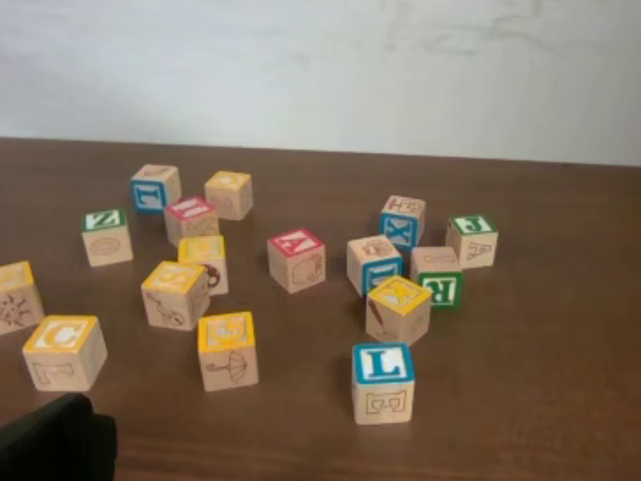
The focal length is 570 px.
Would 'it's to the left of the cube seen at <381, 360>' be a correct hint for locating the yellow block seen at <226, 333> in this photo?
Answer: yes
If this photo were mirrored left-to-right, would the yellow block seen at <226, 333> then appear to the left of the cube seen at <381, 360>?
Answer: no
